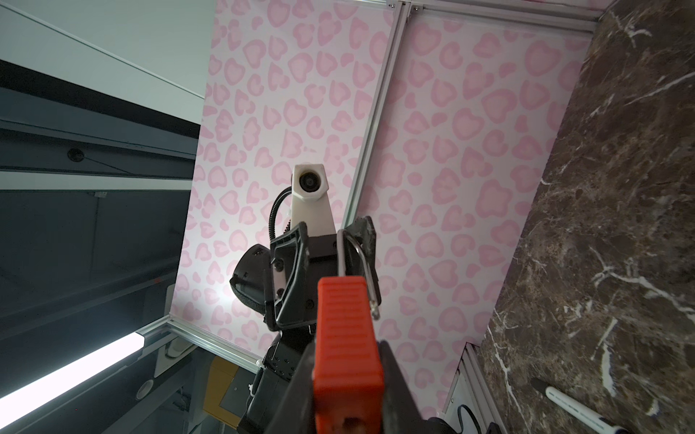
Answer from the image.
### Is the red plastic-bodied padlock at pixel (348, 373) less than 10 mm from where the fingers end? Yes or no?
no

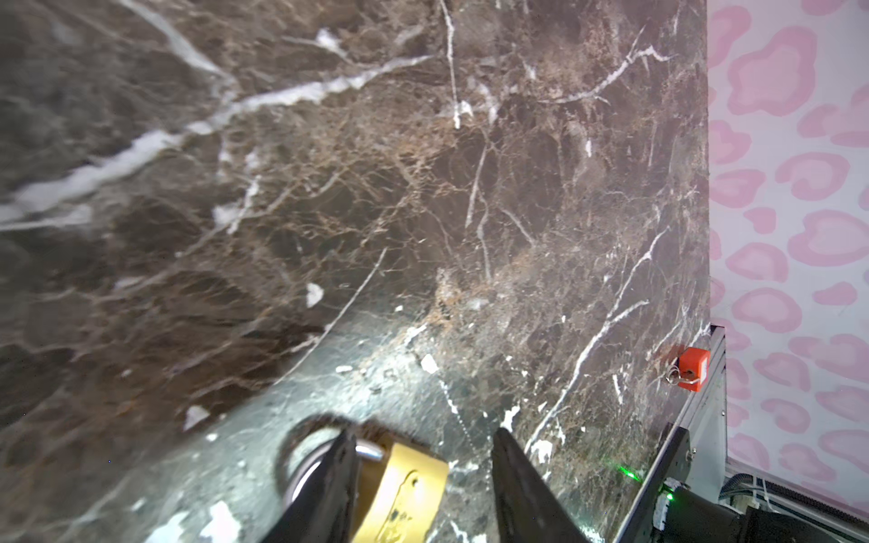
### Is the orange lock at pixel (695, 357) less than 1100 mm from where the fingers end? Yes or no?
yes

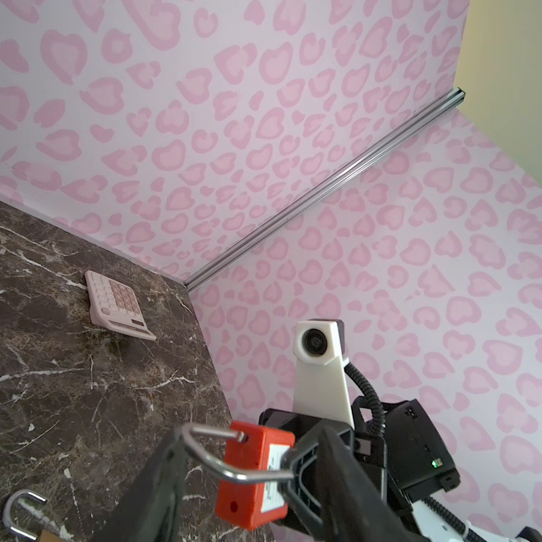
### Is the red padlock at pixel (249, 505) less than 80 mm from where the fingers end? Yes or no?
yes

